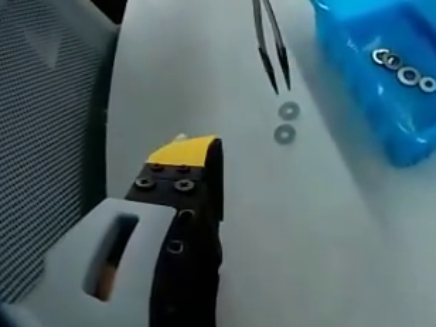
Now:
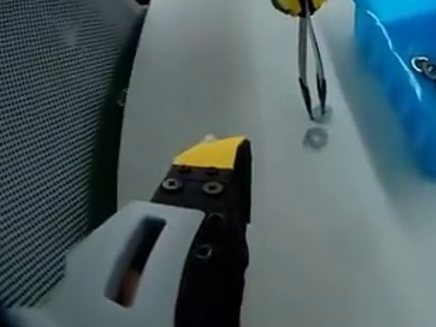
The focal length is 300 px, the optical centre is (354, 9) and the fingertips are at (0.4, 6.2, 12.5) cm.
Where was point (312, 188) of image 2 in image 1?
[284, 183]
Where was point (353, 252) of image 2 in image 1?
[328, 244]
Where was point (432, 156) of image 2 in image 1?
[398, 145]
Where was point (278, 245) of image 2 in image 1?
[255, 241]
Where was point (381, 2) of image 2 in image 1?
[340, 0]
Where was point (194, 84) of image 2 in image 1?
[169, 94]
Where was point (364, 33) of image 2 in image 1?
[324, 32]
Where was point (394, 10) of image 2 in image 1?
[353, 7]
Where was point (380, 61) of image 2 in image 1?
[341, 57]
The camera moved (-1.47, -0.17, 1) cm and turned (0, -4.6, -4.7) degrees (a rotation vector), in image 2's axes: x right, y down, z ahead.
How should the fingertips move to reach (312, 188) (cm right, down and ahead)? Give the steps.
In image 1: (284, 183)
Lens distortion: too large to triangulate
Estimated depth ≈ 16.3 cm
Right of the camera ≈ -2.7 cm
Down from the camera ≈ 11.3 cm
Offset = (right, down, depth) − fingertips = (-2.7, 11.3, 16.3) − (0.4, 6.2, 12.5) = (-3.1, 5.1, 3.8) cm
If I closed now, would that point be between the fingertips? no
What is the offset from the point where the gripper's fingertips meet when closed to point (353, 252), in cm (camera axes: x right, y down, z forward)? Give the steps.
In image 1: (328, 244)
Lens distortion: too large to triangulate
Estimated depth ≈ 13.1 cm
Right of the camera ≈ -0.1 cm
Down from the camera ≈ 14.1 cm
Offset = (right, down, depth) − fingertips = (-0.1, 14.1, 13.1) − (0.4, 6.2, 12.5) = (-0.5, 7.9, 0.6) cm
If I closed now, would that point be between the fingertips? no
